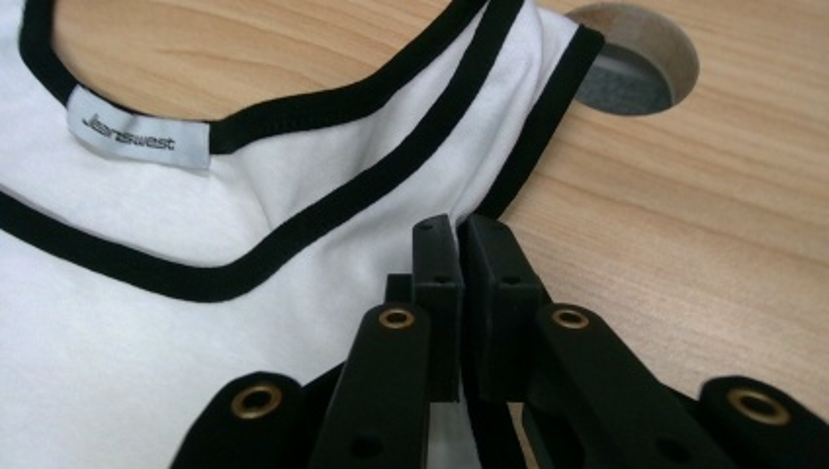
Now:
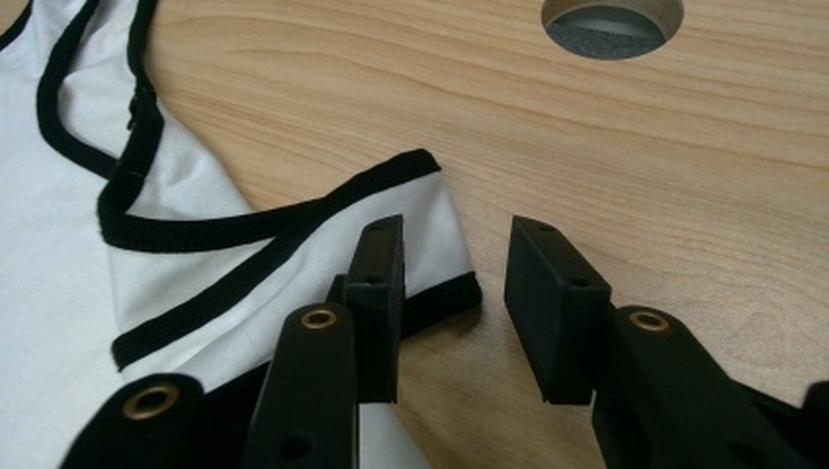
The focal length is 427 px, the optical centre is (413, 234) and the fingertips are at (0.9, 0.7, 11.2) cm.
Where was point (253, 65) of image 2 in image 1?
[189, 72]
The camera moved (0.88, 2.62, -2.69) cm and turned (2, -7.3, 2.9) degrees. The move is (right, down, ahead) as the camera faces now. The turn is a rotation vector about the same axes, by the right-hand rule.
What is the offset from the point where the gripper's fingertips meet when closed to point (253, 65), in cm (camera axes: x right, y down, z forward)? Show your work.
Match in image 1: (189, 72)
Lens distortion: small
With the camera's turn undone = (189, 72) rotated by (-2, 7.3, -2.9) degrees = (250, 107)
Parallax in y = 107 - 65 = 42 px
Pixels from centre = 107 - 234 = -127 px
Depth = (focal length * move down - pixels from centre * move ahead) / parallax = (427 * 2.62 - (-127) * (-2.69)) / 42 = (1118.74 - 341.63) / 42 = 777.11 / 42 = 18.5 cm
Right of the camera = (x - centre x) * depth / focal length = (253 - 413) * 18.5 / 427 = -6.9 cm
Down from the camera = (y - centre y) * depth / focal length = (65 - 234) * 18.5 / 427 = -7.3 cm
Offset = (right, down, depth) - fingertips = (-6.9, -7.3, 18.5) - (0.9, 0.7, 11.2) = (-7.8, -8.0, 7.3) cm
Between the fingers? no
